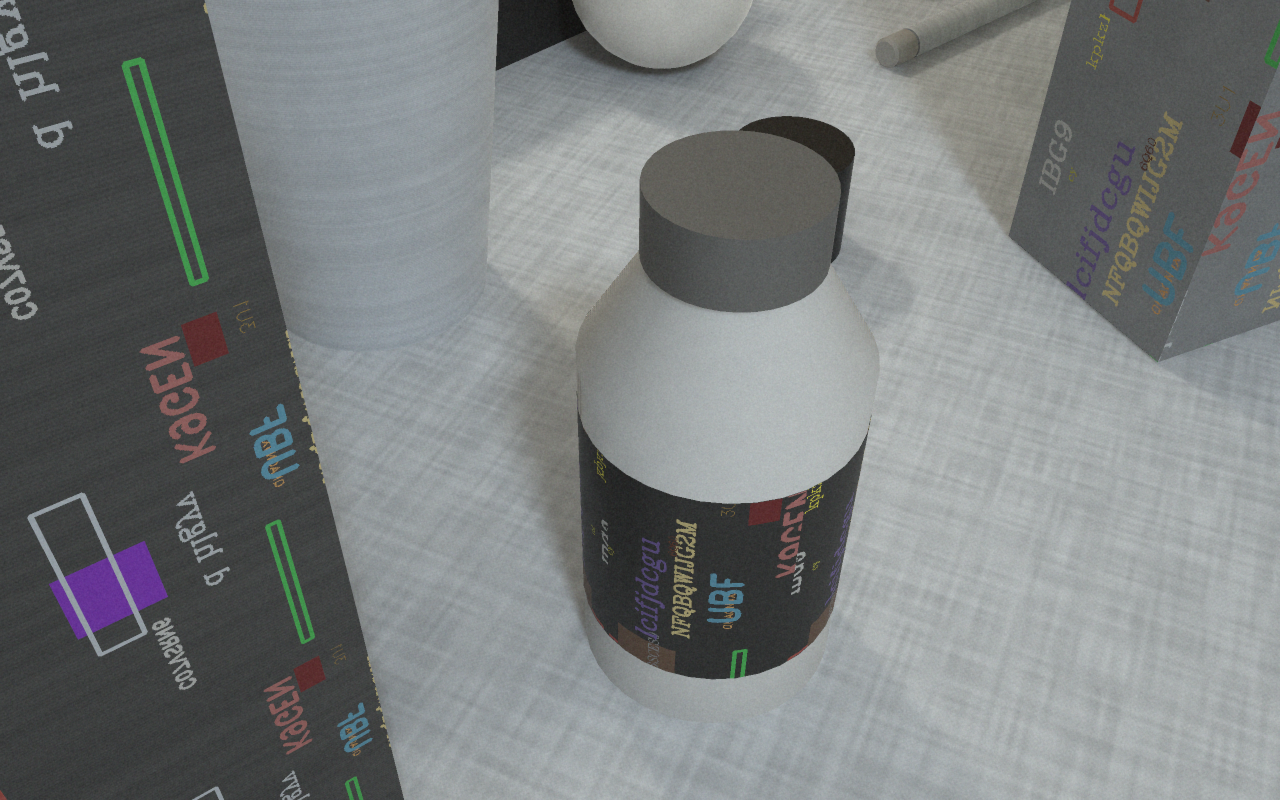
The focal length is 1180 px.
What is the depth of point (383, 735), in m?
0.189
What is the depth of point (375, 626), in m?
0.247
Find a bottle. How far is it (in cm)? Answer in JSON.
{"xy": [721, 431], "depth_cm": 18.0}
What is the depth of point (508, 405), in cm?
29.6
